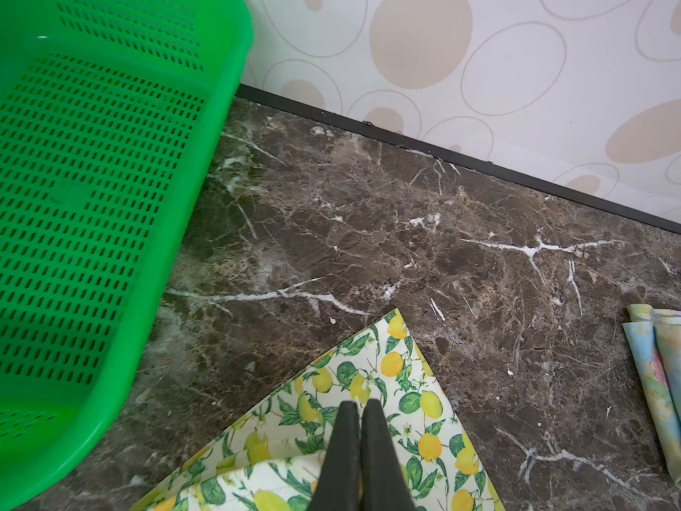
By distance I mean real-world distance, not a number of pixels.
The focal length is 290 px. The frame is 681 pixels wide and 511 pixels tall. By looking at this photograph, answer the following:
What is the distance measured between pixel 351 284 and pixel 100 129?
0.282 m

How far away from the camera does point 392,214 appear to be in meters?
0.337

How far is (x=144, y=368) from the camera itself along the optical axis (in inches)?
9.74

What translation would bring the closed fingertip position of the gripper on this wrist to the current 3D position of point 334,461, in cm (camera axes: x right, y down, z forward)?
(-0.7, -0.5, -2.5)

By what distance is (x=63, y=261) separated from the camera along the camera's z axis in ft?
0.830

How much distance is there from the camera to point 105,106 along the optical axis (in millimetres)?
300

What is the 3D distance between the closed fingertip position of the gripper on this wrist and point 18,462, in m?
0.177

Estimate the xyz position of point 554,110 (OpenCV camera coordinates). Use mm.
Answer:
(266, -167, 339)

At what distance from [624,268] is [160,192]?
0.595 metres

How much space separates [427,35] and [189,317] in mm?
346

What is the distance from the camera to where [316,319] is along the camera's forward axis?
0.286 metres

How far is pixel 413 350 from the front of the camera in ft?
0.965

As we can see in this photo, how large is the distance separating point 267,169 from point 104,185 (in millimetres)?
146

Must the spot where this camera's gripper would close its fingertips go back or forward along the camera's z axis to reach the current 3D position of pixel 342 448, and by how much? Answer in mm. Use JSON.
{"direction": "back", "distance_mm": 21}

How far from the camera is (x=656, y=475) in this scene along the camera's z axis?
305 mm

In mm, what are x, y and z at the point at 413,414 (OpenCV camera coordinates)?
(73, 146, 276)

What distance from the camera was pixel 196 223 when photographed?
0.951 ft

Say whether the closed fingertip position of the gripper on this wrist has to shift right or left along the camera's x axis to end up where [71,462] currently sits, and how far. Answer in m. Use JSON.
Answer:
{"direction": "left", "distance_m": 0.137}

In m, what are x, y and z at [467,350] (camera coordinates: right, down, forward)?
(0.141, 0.097, 0.306)

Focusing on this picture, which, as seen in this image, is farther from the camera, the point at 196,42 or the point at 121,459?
the point at 196,42

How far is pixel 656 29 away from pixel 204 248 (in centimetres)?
46.7

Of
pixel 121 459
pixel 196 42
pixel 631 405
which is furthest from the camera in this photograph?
pixel 631 405

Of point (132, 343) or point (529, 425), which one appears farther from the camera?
point (529, 425)

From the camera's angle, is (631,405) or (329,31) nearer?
(329,31)

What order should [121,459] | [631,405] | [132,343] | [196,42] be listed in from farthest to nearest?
[631,405]
[196,42]
[121,459]
[132,343]

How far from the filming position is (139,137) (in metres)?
0.296

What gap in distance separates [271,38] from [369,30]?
10.8 centimetres
